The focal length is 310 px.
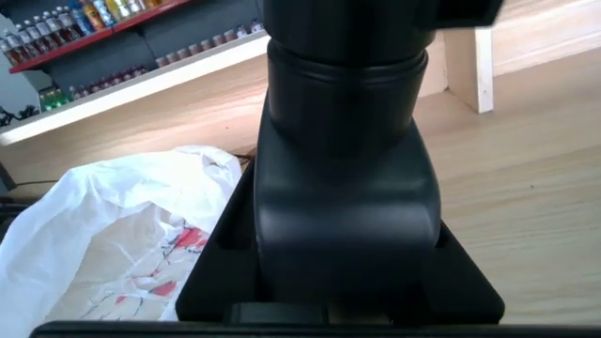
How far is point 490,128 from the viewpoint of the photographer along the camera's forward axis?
1.227ft

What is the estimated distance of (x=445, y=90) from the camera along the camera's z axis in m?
0.50

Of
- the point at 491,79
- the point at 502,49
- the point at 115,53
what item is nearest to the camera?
the point at 491,79

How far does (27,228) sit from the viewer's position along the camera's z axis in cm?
34.4

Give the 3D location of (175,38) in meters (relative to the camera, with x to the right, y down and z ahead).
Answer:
(-0.763, -0.809, 1.892)

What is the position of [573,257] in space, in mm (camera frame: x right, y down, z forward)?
(193, 62, 219)

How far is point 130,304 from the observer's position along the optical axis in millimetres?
331

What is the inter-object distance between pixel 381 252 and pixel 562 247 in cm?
24.3

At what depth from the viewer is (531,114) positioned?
1.207ft

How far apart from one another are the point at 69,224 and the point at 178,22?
1804 mm

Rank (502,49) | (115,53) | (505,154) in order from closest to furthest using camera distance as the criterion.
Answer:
(505,154) < (502,49) < (115,53)

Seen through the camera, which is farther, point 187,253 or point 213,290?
point 187,253

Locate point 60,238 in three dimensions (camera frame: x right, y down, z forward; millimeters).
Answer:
(-292, 84, 377)

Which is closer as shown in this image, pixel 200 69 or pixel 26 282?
pixel 26 282

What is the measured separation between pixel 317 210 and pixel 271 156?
0.02m

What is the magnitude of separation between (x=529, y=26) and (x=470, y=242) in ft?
1.19

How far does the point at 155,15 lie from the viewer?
1.76m

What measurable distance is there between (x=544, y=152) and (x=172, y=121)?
0.56 meters

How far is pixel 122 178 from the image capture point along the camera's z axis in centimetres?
41.8

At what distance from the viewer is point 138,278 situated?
363 millimetres

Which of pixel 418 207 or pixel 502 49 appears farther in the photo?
pixel 502 49

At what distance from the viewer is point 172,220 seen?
426 millimetres

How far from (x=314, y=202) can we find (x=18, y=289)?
16.03 inches
